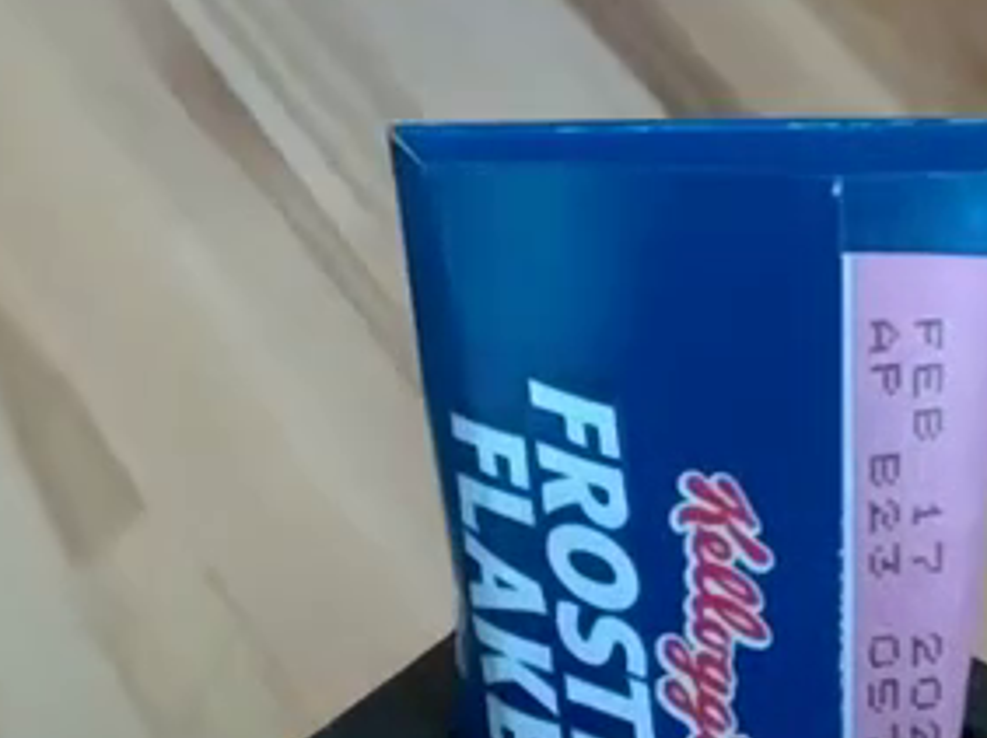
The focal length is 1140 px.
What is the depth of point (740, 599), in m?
0.073
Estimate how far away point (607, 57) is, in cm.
30.2
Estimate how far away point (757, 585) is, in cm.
7.3
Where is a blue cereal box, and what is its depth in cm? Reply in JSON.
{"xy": [715, 292], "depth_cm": 7.2}
